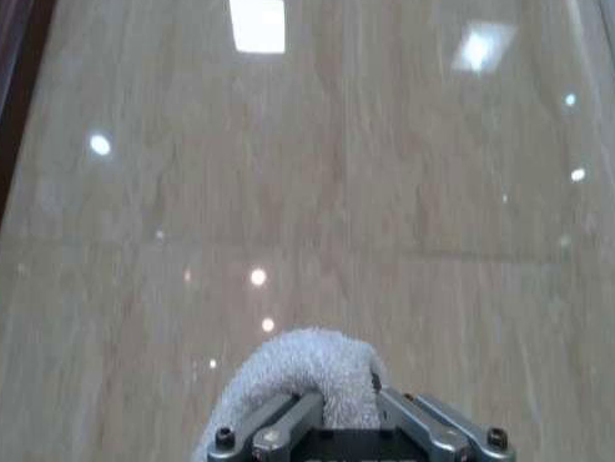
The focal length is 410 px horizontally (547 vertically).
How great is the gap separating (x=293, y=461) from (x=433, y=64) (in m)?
0.329

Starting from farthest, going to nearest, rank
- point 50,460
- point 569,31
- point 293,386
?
point 569,31
point 50,460
point 293,386

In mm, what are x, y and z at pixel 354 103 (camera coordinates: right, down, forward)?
(42, -85, 358)

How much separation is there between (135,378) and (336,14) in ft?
0.976

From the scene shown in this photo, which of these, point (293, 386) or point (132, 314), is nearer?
point (293, 386)

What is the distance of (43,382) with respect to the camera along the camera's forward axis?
0.270 metres

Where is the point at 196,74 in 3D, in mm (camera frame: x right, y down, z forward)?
(-97, -103, 363)

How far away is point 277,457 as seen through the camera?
120mm

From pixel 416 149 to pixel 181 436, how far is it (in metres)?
0.246

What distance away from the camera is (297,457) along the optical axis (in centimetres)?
12.7

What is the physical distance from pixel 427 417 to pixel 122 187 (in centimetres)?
27.0

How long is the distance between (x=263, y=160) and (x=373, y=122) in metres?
0.099

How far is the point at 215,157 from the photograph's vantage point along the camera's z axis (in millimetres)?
334

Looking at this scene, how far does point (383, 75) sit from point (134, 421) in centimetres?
29.1

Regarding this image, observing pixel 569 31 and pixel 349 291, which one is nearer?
pixel 349 291

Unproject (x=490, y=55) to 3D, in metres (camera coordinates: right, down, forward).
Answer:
(0.177, -0.126, 0.383)

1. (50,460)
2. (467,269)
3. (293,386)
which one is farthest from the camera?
(467,269)

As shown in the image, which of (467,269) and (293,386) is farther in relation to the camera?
(467,269)

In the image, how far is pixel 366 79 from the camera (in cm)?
36.8

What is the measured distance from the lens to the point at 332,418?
6.11 inches

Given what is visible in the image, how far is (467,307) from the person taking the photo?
0.981ft

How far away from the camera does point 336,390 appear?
0.159 metres

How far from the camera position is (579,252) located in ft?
1.047
